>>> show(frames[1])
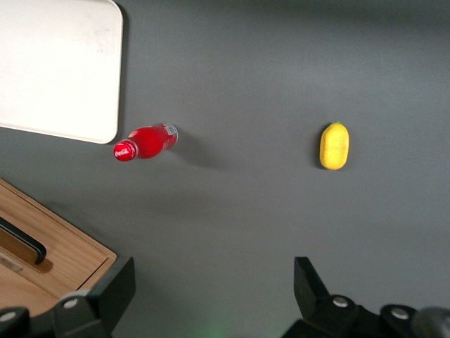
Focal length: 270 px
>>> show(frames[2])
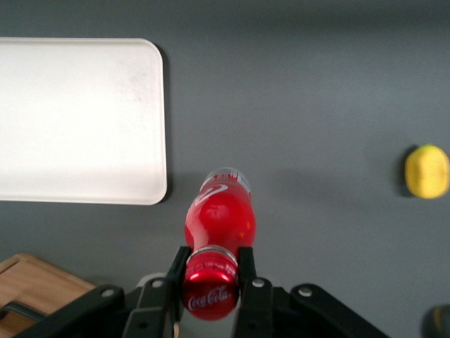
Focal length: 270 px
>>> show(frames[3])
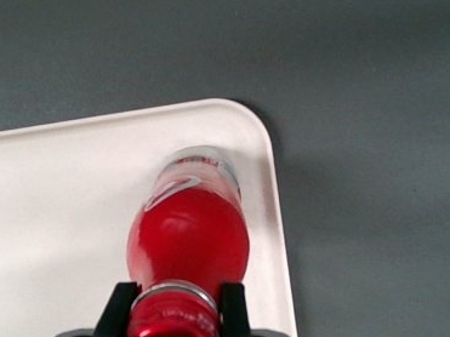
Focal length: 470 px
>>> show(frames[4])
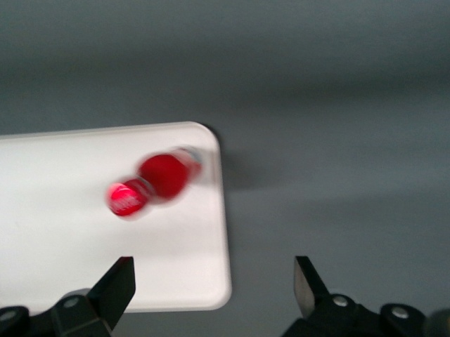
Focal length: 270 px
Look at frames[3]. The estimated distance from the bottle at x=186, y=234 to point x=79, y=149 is 16.6 cm.
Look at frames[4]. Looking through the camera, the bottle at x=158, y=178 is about 23.6 cm away.
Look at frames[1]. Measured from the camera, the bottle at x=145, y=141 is 40.7 cm away.
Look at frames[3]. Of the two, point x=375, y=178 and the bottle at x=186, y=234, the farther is point x=375, y=178.
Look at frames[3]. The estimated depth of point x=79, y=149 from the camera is 30.6 cm.
